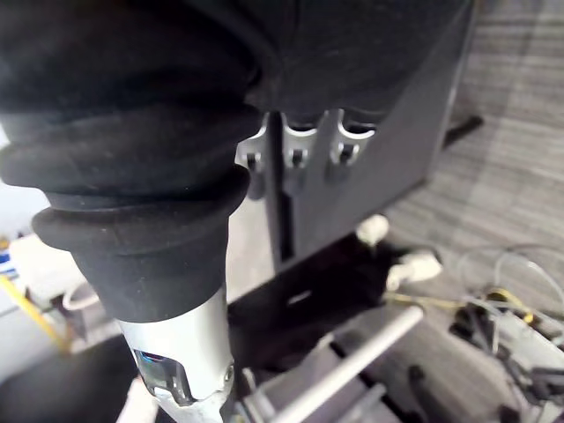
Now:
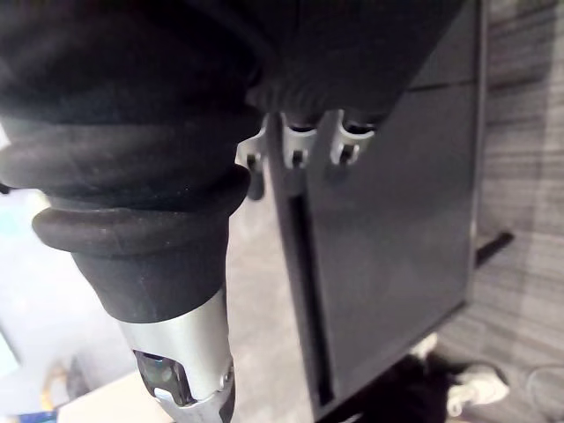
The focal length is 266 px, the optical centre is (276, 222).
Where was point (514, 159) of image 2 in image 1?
[505, 30]
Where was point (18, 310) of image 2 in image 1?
out of view
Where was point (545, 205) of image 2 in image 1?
[521, 87]
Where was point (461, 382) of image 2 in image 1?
[402, 262]
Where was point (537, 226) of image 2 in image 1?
[508, 110]
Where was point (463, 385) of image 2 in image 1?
[403, 265]
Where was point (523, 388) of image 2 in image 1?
[454, 267]
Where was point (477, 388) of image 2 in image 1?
[415, 267]
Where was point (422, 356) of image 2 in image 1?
[372, 243]
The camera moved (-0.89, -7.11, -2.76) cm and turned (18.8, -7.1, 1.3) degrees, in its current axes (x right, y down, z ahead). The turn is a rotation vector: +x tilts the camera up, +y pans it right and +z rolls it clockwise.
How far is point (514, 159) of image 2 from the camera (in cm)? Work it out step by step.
In image 1: (505, 30)
Lens distortion: too large to triangulate
Depth ≈ 54.2 cm
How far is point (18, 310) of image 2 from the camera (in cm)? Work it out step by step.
In image 1: out of view, so can't triangulate
Depth ≈ 57.1 cm
